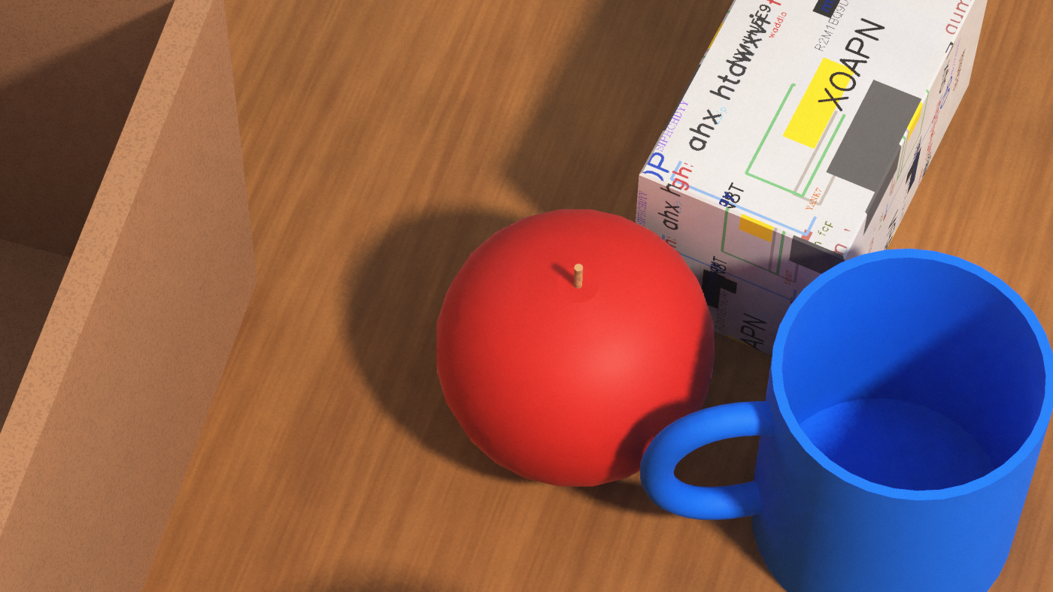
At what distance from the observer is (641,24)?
3.832 feet

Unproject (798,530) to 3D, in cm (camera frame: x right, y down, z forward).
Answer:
(7.9, 6.8, 103.0)

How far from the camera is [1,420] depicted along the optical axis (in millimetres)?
1091

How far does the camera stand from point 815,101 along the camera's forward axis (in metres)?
1.064

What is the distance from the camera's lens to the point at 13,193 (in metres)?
1.093

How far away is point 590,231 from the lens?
1.045 meters

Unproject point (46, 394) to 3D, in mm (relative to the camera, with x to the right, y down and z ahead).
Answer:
(-123, 25, 908)

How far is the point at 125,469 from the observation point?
1.005m

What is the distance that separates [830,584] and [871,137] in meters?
0.134

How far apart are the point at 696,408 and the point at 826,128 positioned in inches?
3.64

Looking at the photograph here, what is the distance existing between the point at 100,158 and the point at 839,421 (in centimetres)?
24.1

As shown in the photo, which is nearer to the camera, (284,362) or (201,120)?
(201,120)

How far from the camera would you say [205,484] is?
1085 mm

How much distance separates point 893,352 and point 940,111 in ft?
0.292

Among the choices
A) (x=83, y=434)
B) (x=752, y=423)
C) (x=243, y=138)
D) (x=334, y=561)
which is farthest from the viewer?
(x=243, y=138)

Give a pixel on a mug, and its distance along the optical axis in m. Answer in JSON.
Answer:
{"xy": [887, 413], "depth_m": 1.094}

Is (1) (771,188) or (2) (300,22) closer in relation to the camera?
(1) (771,188)

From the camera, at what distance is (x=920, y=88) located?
1067mm
